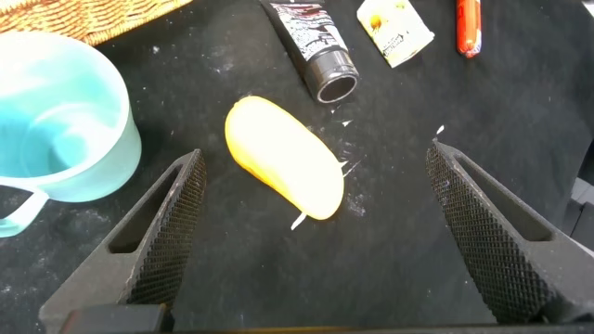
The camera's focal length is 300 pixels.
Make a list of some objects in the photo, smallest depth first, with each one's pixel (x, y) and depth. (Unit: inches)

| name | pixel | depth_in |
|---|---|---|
| light blue mug | [69, 133] | 8.9 |
| yellow oval object | [265, 140] | 9.1 |
| black tube | [309, 34] | 11.3 |
| white yellow packet | [396, 29] | 13.2 |
| orange marker | [469, 26] | 15.5 |

